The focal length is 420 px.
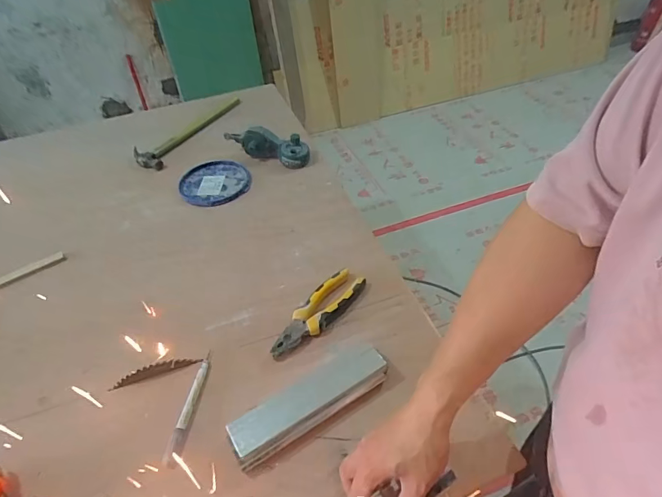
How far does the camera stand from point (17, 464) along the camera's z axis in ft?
1.745

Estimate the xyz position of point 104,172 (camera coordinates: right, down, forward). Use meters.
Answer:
(-0.500, -0.167, 0.919)

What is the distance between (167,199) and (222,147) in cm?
18.4

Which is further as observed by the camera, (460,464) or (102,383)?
(102,383)

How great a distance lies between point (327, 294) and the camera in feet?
2.186

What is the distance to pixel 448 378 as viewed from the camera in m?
0.401

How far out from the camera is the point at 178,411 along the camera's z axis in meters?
0.555

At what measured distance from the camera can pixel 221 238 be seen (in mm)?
796

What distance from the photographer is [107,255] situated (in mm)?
776

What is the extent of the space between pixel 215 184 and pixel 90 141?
345 mm

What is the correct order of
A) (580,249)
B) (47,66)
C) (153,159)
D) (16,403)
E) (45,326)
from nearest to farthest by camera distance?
(580,249) → (16,403) → (45,326) → (153,159) → (47,66)

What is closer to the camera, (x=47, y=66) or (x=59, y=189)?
(x=59, y=189)

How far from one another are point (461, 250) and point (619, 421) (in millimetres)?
1519

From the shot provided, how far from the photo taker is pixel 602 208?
316mm

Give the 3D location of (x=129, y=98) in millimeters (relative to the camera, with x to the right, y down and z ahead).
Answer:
(-976, -723, 2012)

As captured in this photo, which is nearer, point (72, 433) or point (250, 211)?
point (72, 433)

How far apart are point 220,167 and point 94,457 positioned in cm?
61.9

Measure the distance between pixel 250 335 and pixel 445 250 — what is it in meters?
1.280

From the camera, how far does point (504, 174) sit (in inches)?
83.93

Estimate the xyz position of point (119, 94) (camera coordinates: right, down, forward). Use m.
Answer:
(-1.000, -0.728, 1.969)

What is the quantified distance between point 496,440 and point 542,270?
258 millimetres

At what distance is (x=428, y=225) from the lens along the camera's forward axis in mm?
1867

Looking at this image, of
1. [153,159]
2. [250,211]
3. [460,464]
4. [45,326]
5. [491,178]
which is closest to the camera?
[460,464]
